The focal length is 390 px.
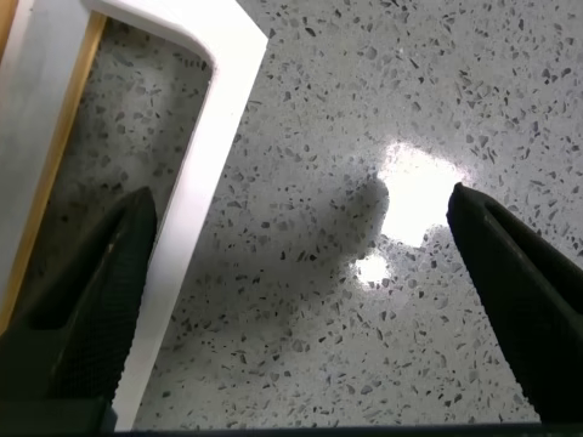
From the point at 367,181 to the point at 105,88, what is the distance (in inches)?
4.15

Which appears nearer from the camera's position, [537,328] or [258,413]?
[537,328]

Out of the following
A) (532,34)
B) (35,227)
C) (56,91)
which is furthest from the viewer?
(532,34)

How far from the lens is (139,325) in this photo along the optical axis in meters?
0.110

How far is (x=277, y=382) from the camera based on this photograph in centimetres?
16.3

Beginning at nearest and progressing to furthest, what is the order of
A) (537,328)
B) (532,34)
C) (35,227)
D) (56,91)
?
(537,328)
(56,91)
(35,227)
(532,34)

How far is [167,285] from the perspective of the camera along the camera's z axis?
0.361 feet

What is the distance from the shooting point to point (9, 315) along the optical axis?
0.440ft

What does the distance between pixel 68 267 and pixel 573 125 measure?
0.191 meters

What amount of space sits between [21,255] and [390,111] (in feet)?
0.485

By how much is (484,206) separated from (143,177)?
0.377 ft

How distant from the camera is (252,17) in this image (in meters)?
0.144

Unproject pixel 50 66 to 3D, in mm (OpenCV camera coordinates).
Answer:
(-65, -41, 101)

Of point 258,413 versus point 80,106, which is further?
point 258,413

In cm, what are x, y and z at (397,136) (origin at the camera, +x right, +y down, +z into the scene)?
(4.2, -3.2, 15.7)

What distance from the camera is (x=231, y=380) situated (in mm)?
160

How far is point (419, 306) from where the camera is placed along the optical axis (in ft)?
0.548

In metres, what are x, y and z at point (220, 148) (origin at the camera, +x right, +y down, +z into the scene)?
(-0.020, -0.019, 0.107)

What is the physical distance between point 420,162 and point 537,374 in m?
0.093

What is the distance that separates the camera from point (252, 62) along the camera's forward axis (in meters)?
0.106

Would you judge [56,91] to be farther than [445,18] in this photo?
No

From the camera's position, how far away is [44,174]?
0.407 feet

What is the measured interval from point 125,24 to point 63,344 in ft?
0.386
